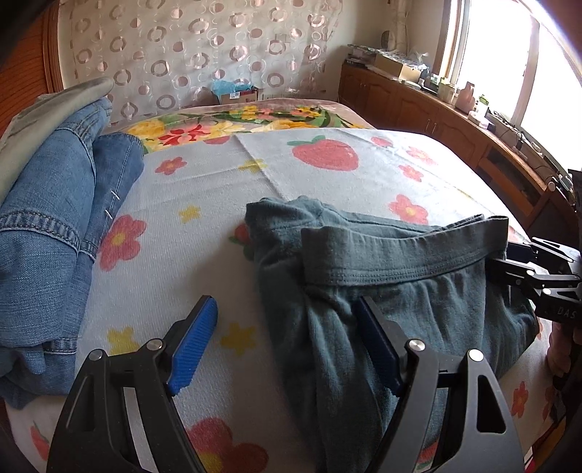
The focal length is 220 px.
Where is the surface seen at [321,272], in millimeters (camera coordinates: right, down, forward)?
(17, 13, 108)

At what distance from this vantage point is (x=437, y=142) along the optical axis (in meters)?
0.311

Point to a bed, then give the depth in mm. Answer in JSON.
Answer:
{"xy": [327, 182], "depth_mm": 197}

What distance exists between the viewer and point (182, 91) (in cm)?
132.2

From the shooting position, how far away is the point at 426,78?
1090 millimetres

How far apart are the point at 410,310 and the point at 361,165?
0.534 feet

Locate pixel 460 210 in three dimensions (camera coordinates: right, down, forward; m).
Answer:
(0.191, -0.038, 0.189)

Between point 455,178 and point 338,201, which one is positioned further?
point 455,178

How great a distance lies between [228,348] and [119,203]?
15.1 centimetres

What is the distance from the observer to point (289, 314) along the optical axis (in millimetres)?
105

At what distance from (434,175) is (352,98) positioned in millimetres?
1873

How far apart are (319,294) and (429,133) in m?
1.494

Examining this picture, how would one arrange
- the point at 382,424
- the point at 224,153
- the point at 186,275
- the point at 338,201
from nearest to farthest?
the point at 382,424 → the point at 186,275 → the point at 338,201 → the point at 224,153

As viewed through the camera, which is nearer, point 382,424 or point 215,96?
point 382,424

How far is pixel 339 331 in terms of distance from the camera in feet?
0.319

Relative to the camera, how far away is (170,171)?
7.82 inches

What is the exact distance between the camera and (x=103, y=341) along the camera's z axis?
0.095 metres

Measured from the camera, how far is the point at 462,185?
0.745ft
